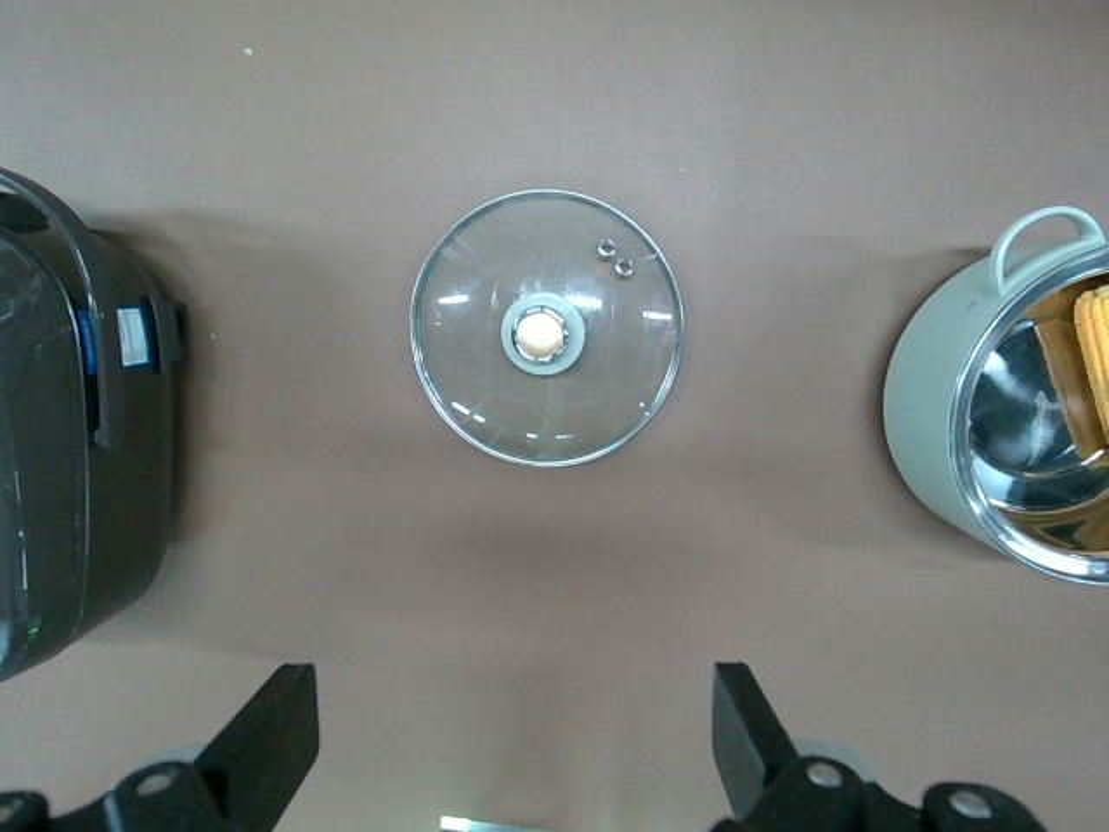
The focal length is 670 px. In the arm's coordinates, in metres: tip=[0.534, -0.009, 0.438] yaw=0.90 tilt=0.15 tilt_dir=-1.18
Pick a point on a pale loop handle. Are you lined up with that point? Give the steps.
Pale loop handle: at (1002, 281)
Where the gripper would land: (584, 385)
Offset right in the picture ≈ 0.288 m
Offset up in the picture ≈ 0.086 m
Picture right, in the arm's axes = (cos(yaw), sin(yaw)) = (cos(0.90), sin(0.90)) = (0.622, 0.783)
Picture up, in the arm's axes = (-sin(yaw), cos(yaw)) = (-0.783, 0.622)
Move = offset right * picture right + offset up * picture up = 0.288 * (0.622, 0.783) + 0.086 * (-0.783, 0.622) = (0.112, 0.279) m
New position = tip + move = (0.534, -0.009) + (0.112, 0.279) = (0.646, 0.270) m
Distance to move = sqrt(0.112^2 + 0.279^2) = 0.301 m
Lined up (within 0.02 m)? 0.301 >= 0.02, so no
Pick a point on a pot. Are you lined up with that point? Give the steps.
Pot: at (948, 432)
Where the gripper would land: (584, 385)
Offset right in the picture ≈ 0.257 m
Offset up in the picture ≈ -0.015 m
Picture right, in the arm's axes = (cos(yaw), sin(yaw)) = (cos(0.90), sin(0.90)) = (0.622, 0.783)
Picture up, in the arm's axes = (-sin(yaw), cos(yaw)) = (-0.783, 0.622)
Move = offset right * picture right + offset up * picture up = 0.257 * (0.622, 0.783) + (-0.015) * (-0.783, 0.622) = (0.172, 0.192) m
New position = tip + move = (0.534, -0.009) + (0.172, 0.192) = (0.706, 0.183) m
Distance to move = sqrt(0.172^2 + 0.192^2) = 0.258 m
Lined up (within 0.02 m)? 0.258 >= 0.02, so no
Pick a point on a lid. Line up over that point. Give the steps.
Lid: at (548, 304)
Where the gripper would land: (584, 385)
Offset right in the picture ≈ -0.029 m
Offset up in the picture ≈ 0.072 m
Picture right, in the arm's axes = (cos(yaw), sin(yaw)) = (cos(0.90), sin(0.90)) = (0.622, 0.783)
Picture up, in the arm's axes = (-sin(yaw), cos(yaw)) = (-0.783, 0.622)
Move = offset right * picture right + offset up * picture up = -0.029 * (0.622, 0.783) + 0.072 * (-0.783, 0.622) = (-0.074, 0.022) m
New position = tip + move = (0.534, -0.009) + (-0.074, 0.022) = (0.460, 0.013) m
Distance to move = sqrt((-0.074)^2 + 0.022^2) = 0.077 m
Already lined up (within 0.02 m)? 0.077 >= 0.02, so no
